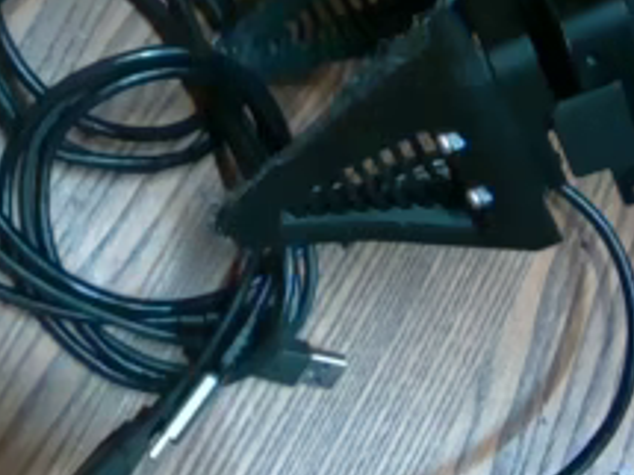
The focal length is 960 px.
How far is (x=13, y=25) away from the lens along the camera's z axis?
0.942ft

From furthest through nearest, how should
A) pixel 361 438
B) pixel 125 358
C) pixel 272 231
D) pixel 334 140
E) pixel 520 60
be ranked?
pixel 361 438
pixel 125 358
pixel 272 231
pixel 334 140
pixel 520 60

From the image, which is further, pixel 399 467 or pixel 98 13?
pixel 399 467

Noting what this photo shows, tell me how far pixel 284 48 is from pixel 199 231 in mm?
63

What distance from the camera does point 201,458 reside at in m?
0.296

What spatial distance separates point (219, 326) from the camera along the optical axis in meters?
0.291

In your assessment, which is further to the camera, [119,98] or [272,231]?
[119,98]

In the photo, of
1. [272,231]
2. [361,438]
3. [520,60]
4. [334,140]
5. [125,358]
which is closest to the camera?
[520,60]

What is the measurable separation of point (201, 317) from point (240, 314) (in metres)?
0.013

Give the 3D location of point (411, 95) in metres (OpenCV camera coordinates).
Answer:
(0.020, -0.031, 0.212)

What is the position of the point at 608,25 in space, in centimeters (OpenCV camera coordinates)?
(5.6, -4.2, 19.9)

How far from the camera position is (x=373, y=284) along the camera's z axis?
0.321 meters

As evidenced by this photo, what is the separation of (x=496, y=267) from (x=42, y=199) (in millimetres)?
153

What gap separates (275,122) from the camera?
0.301 metres

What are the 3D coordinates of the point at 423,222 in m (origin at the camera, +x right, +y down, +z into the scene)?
(0.025, -0.004, 0.242)

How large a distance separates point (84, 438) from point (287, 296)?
2.94 inches

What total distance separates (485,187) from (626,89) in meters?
0.037

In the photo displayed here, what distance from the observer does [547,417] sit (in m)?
0.338

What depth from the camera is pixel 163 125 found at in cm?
30.0

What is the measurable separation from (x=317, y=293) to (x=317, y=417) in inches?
1.53

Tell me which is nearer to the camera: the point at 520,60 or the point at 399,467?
the point at 520,60

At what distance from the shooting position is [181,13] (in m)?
0.304

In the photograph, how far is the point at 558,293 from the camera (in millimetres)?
344
